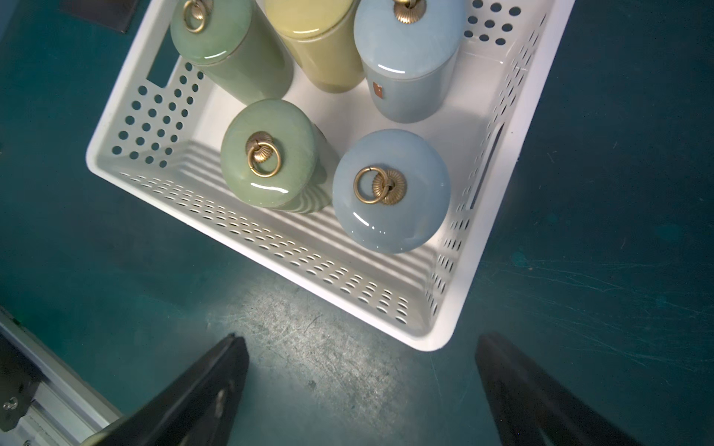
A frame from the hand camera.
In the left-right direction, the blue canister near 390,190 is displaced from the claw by 2 centimetres right.
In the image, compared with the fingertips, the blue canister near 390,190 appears higher.
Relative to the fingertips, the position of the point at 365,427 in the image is lower.
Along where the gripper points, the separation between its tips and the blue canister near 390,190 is 9 centimetres.
